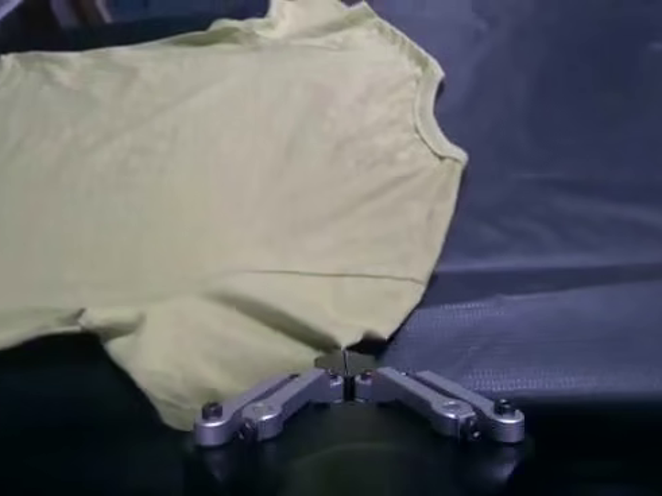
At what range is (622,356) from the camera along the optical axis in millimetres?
266

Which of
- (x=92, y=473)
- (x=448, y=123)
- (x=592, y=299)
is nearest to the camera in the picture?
(x=92, y=473)

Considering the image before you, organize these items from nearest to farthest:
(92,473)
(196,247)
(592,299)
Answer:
(92,473), (592,299), (196,247)

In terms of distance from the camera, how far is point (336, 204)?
37.7 cm

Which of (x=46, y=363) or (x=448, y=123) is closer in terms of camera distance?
(x=46, y=363)

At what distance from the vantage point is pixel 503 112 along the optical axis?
1.469ft

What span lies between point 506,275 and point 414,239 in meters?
0.07

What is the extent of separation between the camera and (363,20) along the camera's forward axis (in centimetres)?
54.8

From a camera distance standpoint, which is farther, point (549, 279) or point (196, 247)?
point (196, 247)

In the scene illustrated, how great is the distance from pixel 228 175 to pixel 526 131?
0.28 metres

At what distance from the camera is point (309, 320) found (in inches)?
11.74

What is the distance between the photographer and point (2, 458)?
27.8 centimetres

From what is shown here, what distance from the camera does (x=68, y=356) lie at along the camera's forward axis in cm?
32.1

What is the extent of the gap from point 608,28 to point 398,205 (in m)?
0.38

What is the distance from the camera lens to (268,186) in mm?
395

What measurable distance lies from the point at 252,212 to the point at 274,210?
0.02 meters

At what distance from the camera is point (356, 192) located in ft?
1.25

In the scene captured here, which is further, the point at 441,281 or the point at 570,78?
the point at 570,78

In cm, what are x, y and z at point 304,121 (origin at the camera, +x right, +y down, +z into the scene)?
(-2.7, -12.5, 44.1)

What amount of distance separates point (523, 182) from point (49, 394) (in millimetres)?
401

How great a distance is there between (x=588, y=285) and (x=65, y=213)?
442 mm

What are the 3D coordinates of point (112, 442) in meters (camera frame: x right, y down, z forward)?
(-0.138, 0.123, 0.274)

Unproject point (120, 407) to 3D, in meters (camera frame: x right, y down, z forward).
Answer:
(-0.140, 0.106, 0.289)
